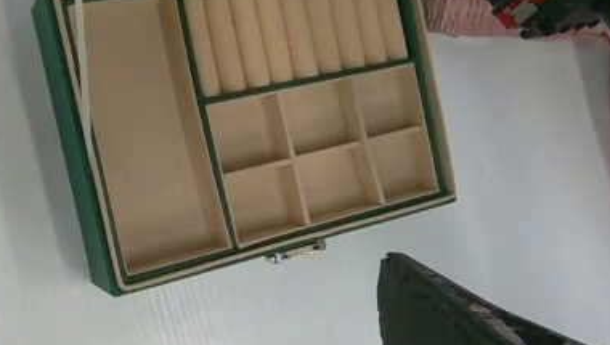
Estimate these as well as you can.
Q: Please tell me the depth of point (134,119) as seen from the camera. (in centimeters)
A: I'd say 37.6cm.
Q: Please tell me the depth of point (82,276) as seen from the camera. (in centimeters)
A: I'd say 40.4cm.
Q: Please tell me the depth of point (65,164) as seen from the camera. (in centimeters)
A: I'd say 40.0cm.
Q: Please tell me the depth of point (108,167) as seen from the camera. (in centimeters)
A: I'd say 36.9cm.
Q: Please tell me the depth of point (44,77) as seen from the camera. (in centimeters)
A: I'd say 39.6cm.
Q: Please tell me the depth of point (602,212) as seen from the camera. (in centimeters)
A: I'd say 60.3cm.
